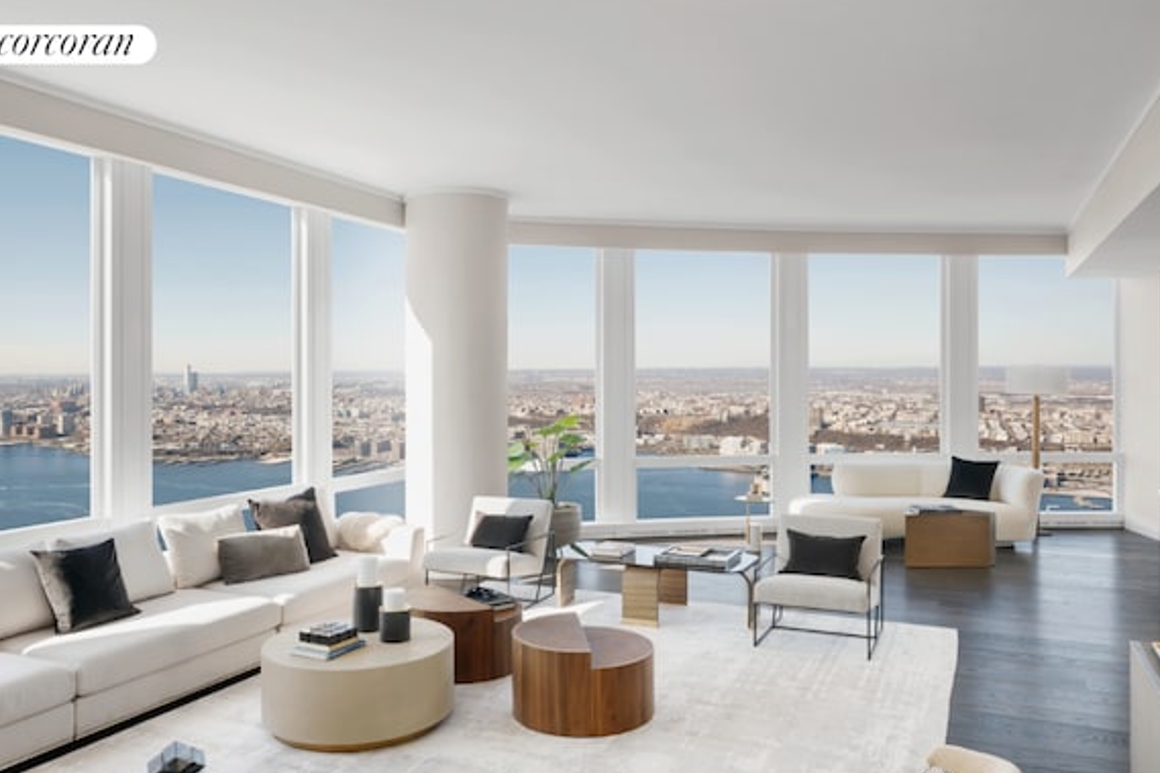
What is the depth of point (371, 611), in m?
4.816
